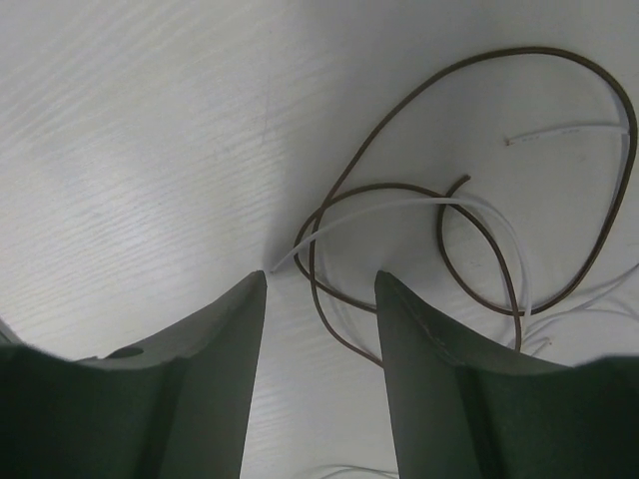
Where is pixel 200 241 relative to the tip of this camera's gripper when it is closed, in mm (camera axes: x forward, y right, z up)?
(2, -45, 19)

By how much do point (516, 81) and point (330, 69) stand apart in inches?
2.19

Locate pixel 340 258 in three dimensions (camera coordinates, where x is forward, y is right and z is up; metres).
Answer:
(0.148, 0.008, -0.005)

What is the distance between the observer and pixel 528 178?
0.13 metres

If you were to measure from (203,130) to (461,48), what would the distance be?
85 mm

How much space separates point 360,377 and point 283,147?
10.6cm

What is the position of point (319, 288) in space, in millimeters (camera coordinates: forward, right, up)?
(155, 0, -18)

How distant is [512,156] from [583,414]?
0.11 meters

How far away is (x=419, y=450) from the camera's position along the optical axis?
0.08 m

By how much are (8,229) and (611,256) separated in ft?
0.76

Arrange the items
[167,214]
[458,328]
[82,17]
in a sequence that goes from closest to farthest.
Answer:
[458,328] → [82,17] → [167,214]

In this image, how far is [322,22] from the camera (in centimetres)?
11.4

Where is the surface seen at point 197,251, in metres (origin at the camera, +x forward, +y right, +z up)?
(0.153, -0.049, -0.003)

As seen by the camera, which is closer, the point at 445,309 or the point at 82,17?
the point at 82,17

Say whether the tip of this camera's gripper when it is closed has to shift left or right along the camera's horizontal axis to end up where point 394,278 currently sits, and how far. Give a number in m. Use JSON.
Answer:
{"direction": "right", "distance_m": 0.028}

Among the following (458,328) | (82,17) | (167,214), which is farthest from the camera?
(167,214)

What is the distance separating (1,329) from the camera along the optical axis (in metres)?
0.19

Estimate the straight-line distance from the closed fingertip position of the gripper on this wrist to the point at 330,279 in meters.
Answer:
0.007

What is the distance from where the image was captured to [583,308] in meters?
0.15

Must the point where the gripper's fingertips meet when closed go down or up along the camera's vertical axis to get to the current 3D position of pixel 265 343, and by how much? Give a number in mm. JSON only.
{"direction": "down", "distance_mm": 26}

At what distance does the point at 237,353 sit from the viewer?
104 millimetres

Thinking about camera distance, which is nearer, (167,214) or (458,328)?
(458,328)

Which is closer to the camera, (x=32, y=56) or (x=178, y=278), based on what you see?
(x=32, y=56)

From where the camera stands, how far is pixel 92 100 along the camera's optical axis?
0.13 meters

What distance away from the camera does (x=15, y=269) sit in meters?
0.17

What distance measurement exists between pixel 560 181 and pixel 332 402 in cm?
13.2

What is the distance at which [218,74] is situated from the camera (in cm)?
12.3
